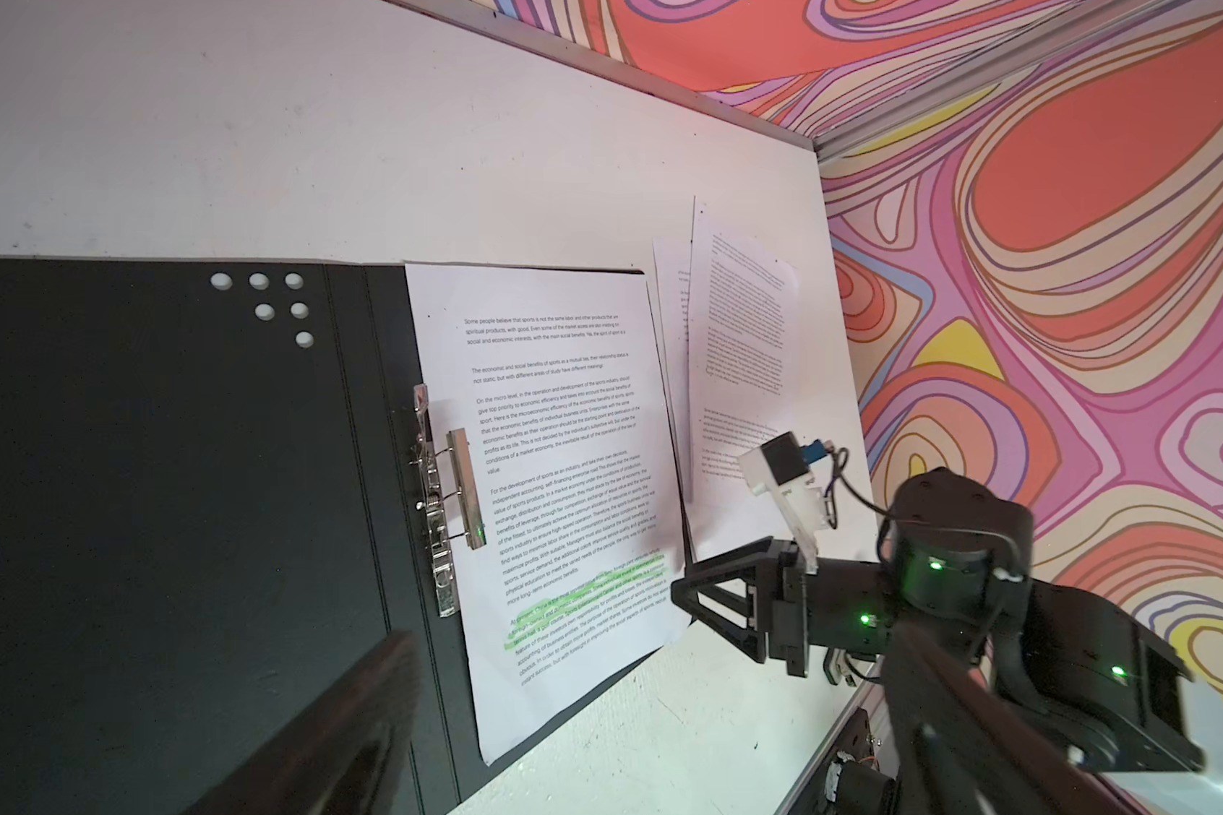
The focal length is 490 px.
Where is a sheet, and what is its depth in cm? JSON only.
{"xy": [536, 342], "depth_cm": 36.2}
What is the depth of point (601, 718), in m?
0.370
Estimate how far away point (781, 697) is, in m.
0.531
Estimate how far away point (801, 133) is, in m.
0.736
